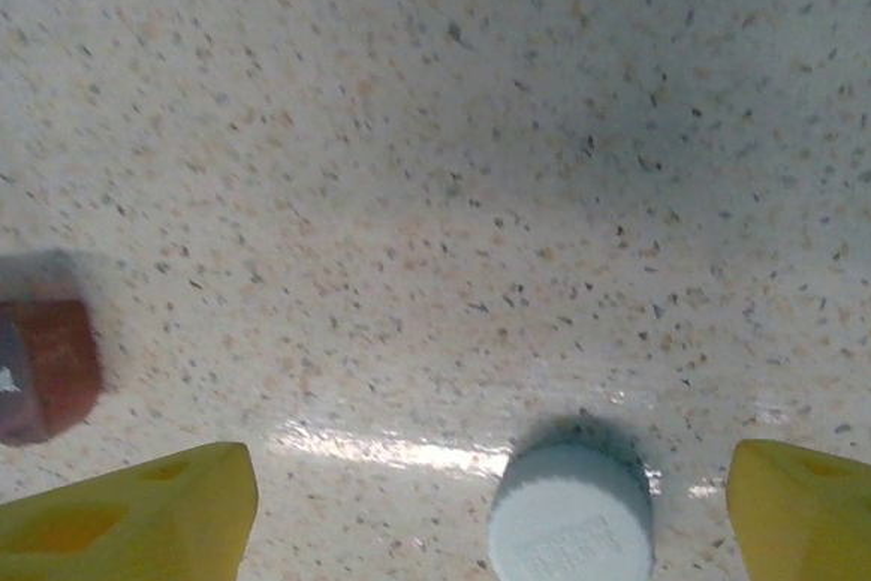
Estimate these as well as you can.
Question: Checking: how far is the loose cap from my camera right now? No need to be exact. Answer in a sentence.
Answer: The loose cap lies at roughly 14 cm from the camera.

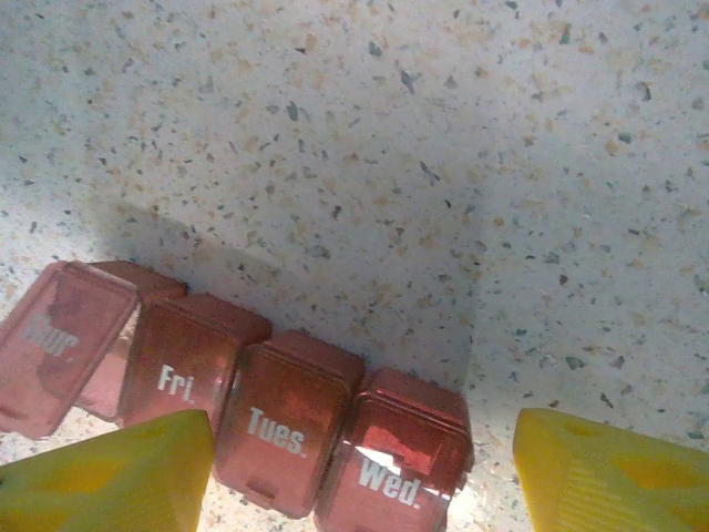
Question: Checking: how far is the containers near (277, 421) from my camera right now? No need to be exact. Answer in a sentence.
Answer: The containers lie at roughly 10 cm from the camera.

